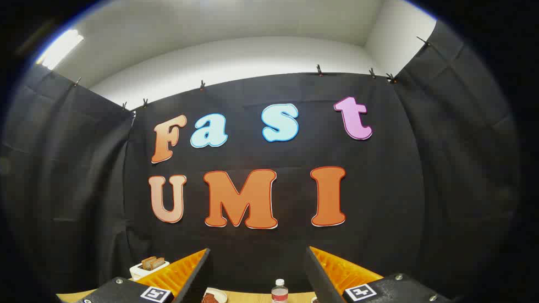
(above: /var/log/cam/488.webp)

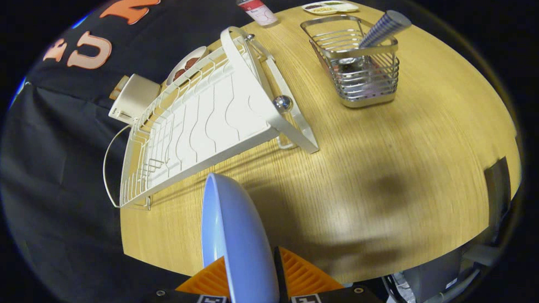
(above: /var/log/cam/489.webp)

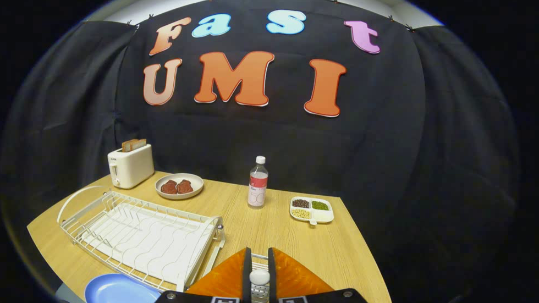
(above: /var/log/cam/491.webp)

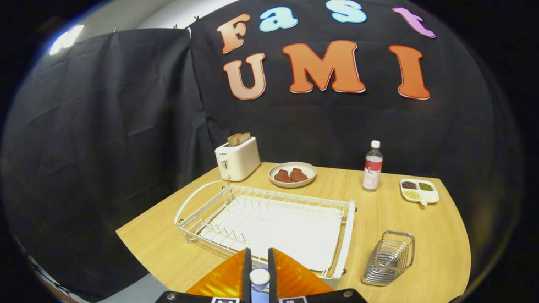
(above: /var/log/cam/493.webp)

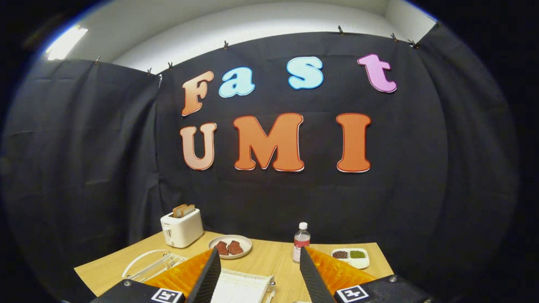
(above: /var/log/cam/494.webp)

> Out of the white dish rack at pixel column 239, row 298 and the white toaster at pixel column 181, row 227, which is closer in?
That would be the white dish rack.
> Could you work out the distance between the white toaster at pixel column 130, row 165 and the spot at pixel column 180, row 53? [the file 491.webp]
Around 26.2 in, point to point.
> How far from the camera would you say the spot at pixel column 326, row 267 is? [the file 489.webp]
I'd say 5.8 in.
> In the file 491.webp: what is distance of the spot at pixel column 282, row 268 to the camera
The depth is 3.7 in.
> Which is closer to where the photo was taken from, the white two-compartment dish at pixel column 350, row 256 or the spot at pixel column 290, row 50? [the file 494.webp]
the white two-compartment dish at pixel column 350, row 256
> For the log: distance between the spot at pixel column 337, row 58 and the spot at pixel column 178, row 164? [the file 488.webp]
That's roughly 52.1 in.
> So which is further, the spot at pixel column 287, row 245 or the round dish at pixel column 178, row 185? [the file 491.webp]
I think the round dish at pixel column 178, row 185.
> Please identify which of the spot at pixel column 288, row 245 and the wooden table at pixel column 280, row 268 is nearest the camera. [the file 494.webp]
That's the wooden table at pixel column 280, row 268.
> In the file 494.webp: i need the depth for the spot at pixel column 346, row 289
Looks like 2.3 in.
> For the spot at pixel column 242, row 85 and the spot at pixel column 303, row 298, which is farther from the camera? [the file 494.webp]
The spot at pixel column 242, row 85, I'd say.
